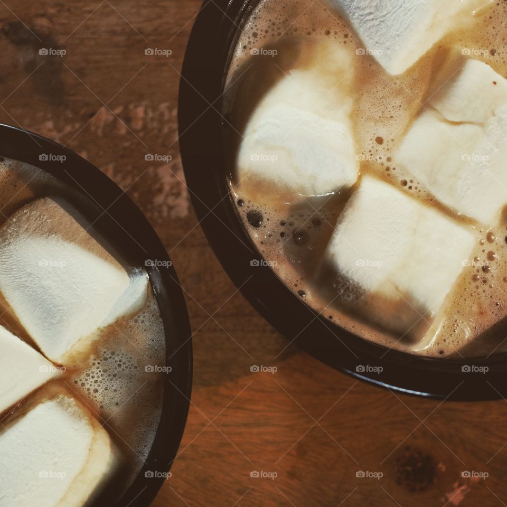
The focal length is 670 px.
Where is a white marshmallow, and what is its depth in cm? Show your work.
Position in the image: (395, 258)
Opposite edges: (362, 179), (427, 328)
Apparent size = √((427 − 362)² + (328 − 179)²) = 163 px
Real size ≈ 3.2 cm
Depth = focal length × real size / apparent size = 670 × 3.2 / 163 = 13.2 cm
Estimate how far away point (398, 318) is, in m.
0.13
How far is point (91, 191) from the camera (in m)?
0.13
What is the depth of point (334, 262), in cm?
13.1
